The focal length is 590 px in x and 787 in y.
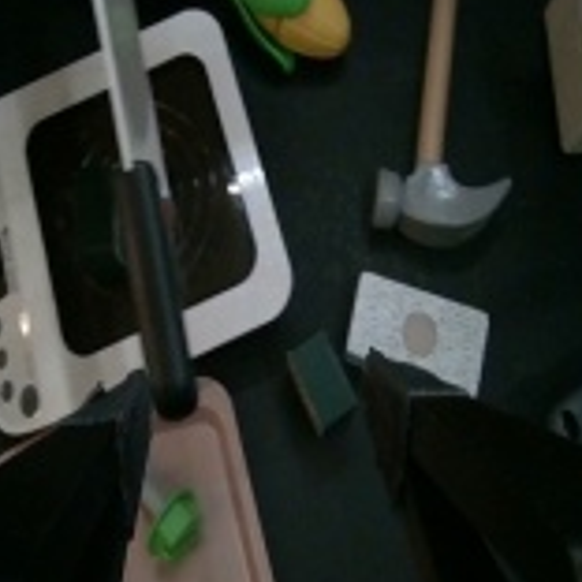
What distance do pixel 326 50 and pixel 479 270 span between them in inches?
5.37

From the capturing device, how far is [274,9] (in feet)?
1.187

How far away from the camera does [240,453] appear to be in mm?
332

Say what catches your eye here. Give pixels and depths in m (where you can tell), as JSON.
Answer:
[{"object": "toy hammer", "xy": [434, 113], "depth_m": 0.362}, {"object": "handle", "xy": [154, 285]}]

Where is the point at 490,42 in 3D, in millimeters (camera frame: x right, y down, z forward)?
(127, -119, 395)

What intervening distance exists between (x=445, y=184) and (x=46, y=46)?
0.894 ft

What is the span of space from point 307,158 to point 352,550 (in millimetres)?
178

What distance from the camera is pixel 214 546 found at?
32.8 cm

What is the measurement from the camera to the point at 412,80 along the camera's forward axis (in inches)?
15.24

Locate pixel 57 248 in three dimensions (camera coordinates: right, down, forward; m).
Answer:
(-0.139, -0.019, 0.337)

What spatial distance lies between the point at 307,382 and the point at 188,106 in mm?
148

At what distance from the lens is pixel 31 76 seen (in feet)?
1.269

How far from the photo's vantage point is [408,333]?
0.333 m

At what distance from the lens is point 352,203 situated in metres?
0.367

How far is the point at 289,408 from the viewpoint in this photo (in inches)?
13.52
